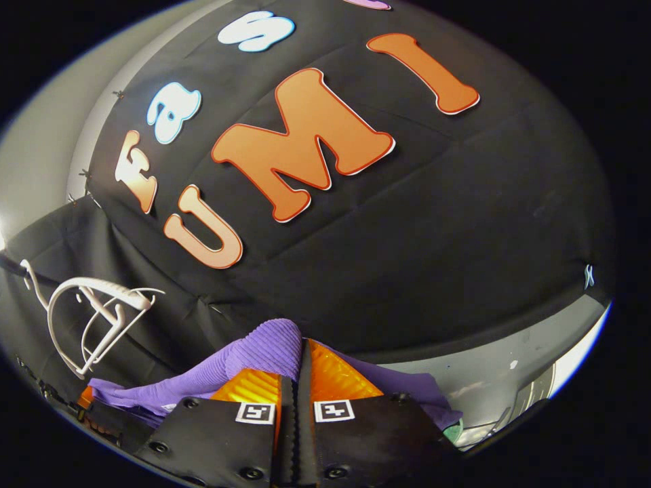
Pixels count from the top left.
Between the purple garment seen at (263, 350) and pixel (173, 358), the more distant from the lens is pixel (173, 358).
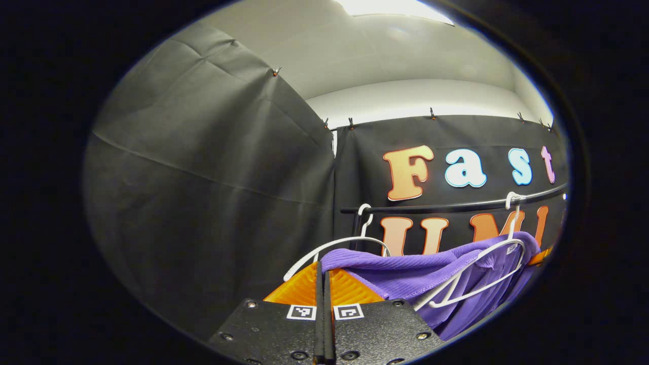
Between pixel (197, 116) and the dark rail seen at (446, 208), the more distant from the lens is pixel (197, 116).
